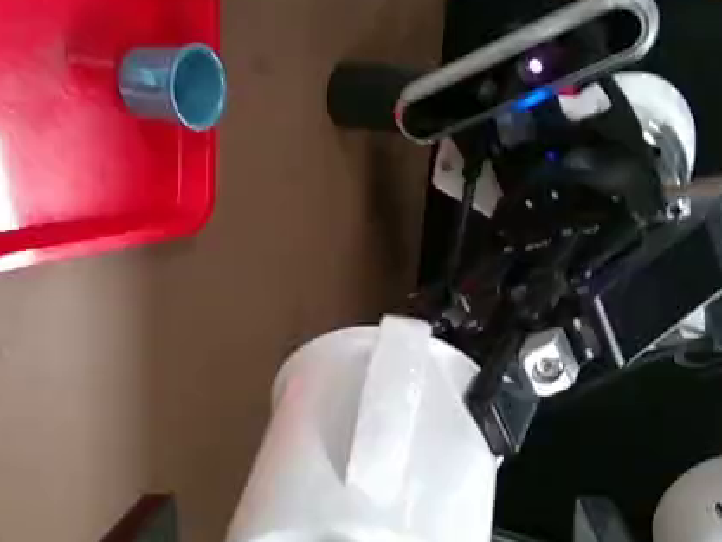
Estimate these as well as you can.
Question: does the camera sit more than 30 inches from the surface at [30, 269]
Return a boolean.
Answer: false

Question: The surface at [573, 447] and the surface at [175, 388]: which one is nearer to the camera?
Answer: the surface at [175, 388]

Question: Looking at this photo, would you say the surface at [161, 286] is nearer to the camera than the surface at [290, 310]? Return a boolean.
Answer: true

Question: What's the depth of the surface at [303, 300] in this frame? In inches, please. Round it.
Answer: 40 inches

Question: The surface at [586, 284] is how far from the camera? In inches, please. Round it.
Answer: 11 inches

